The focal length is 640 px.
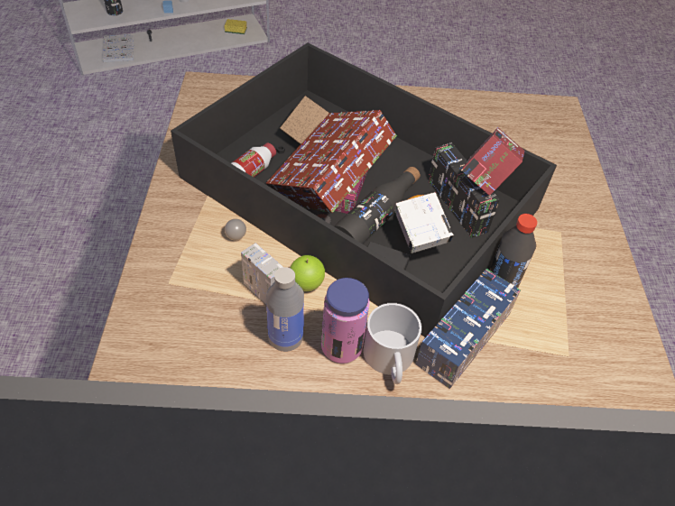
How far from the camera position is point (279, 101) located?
1414 millimetres

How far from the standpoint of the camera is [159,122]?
254.7 cm

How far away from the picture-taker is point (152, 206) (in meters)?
1.228

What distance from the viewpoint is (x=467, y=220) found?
120.6cm

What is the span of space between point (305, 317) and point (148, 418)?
56.1 cm

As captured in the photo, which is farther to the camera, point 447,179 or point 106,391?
point 447,179

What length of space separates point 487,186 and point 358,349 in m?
0.378

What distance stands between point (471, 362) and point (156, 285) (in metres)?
0.549

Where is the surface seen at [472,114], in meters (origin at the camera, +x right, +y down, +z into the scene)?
(0.309, -0.319, 1.463)

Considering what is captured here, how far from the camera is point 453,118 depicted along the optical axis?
1261 millimetres

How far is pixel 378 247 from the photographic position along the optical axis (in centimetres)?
115.0

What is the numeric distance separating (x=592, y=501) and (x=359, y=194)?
0.756 meters

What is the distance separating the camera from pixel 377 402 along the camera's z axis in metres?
0.528

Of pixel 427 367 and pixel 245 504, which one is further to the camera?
pixel 427 367

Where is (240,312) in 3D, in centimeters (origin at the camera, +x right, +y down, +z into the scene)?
(-16.4, 10.1, 108.2)

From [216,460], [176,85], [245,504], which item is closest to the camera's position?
[216,460]

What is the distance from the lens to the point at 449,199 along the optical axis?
49.09 inches
